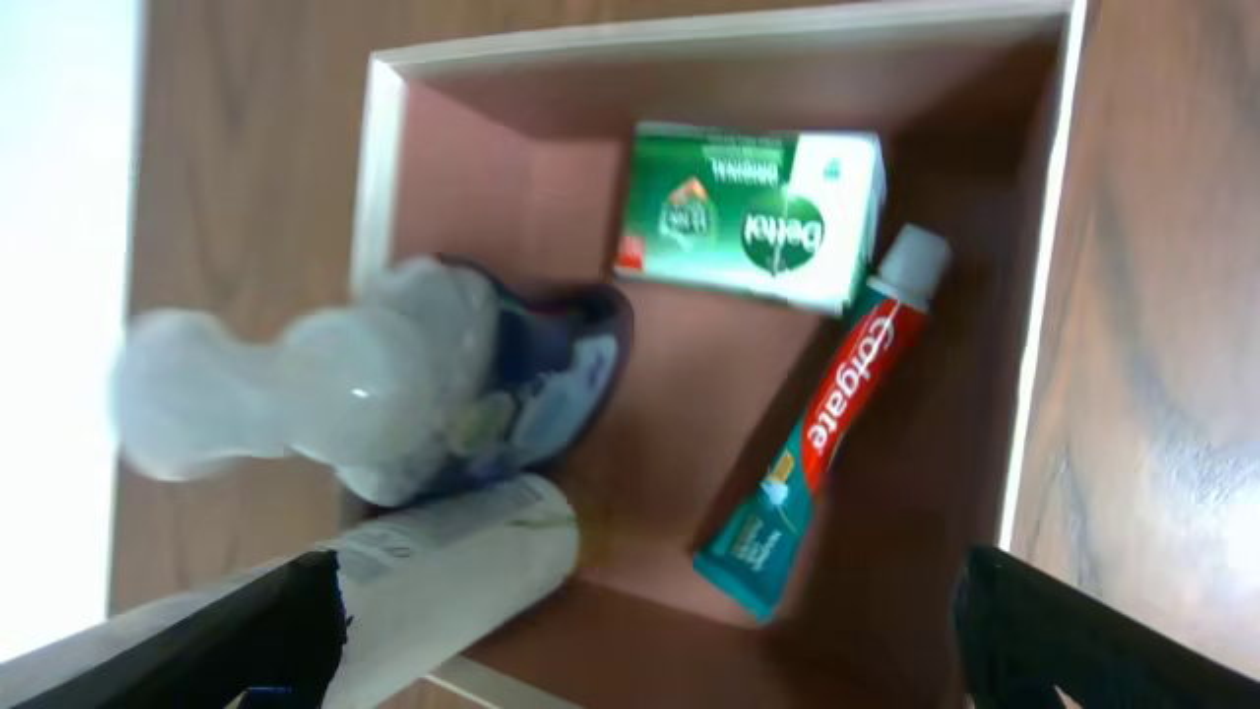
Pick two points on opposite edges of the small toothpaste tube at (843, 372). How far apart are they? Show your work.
Real size ≈ 13.9 cm
Opposite edges: (728, 594), (919, 229)
Size in pixels = sqrt((919 - 728)^2 + (594 - 229)^2) = 412 px
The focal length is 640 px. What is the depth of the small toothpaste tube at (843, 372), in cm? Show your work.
Depth = focal length * real size / size in pixels = 640 * 13.9 / 412 = 21.6 cm
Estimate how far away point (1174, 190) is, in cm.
19.2
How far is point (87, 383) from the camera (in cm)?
40.4
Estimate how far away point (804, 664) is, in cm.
23.1
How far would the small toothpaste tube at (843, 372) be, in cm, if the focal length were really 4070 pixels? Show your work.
Depth = focal length * real size / size in pixels = 4070 * 13.9 / 412 = 137.3 cm
